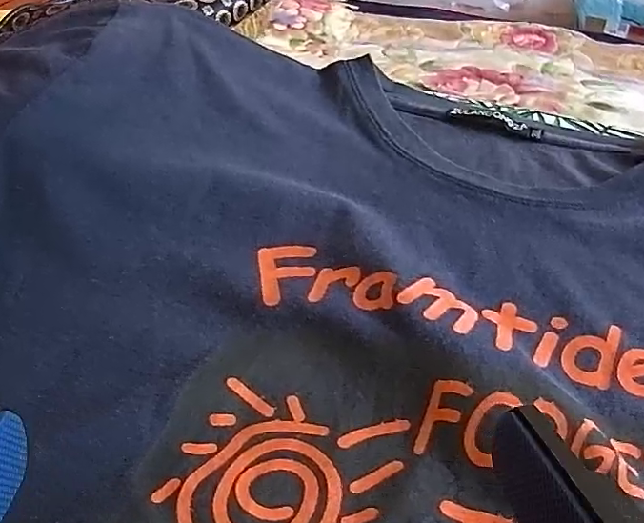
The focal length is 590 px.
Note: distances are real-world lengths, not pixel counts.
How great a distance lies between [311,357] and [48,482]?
0.099 m

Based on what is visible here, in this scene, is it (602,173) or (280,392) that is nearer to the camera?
(280,392)

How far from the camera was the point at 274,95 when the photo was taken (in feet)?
1.089

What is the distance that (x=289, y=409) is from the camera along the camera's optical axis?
0.620 feet

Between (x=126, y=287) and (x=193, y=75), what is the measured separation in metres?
0.144

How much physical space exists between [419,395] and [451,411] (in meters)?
0.012

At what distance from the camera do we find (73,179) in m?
0.256

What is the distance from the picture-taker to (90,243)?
0.242 metres

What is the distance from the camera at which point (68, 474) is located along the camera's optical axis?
166 millimetres

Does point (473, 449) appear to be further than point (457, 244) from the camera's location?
No

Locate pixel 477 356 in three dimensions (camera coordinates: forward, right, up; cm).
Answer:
(19.3, 5.3, -3.2)

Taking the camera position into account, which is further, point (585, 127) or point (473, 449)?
point (585, 127)

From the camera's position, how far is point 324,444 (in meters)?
0.180

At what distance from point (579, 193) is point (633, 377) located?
0.376 feet

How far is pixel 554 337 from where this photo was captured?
8.20 inches

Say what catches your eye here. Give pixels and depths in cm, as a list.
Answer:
- floral bedspread (550, 56): 113.6 cm
- navy T-shirt (169, 266): 23.9 cm

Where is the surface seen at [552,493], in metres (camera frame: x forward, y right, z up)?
(0.088, 0.039, -0.038)

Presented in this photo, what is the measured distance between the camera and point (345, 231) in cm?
25.3
